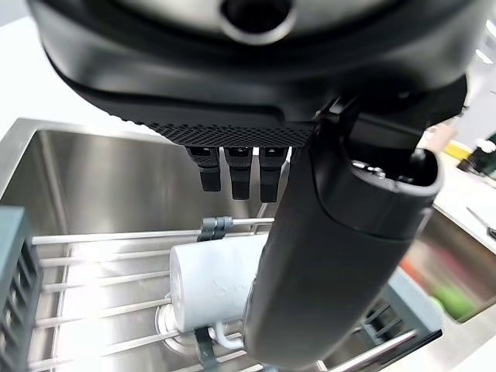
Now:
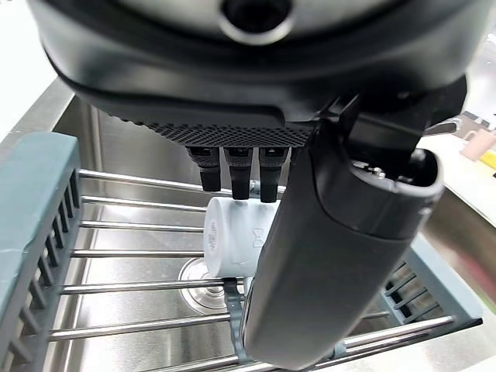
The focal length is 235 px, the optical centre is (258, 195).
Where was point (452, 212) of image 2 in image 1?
hidden
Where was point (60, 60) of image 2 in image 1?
on the gripper
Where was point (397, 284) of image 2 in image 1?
hidden
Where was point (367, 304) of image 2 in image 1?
on the gripper
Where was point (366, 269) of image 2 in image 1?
on the gripper
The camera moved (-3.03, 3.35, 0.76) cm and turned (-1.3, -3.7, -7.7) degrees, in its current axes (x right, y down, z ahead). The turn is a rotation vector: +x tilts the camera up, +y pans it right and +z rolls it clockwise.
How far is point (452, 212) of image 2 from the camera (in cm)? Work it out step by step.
In image 1: hidden, so can't triangulate
Estimated depth ~ 49.2 cm
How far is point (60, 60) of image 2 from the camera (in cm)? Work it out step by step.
In image 1: it moves with the camera, so can't triangulate
Estimated depth ~ 5.1 cm
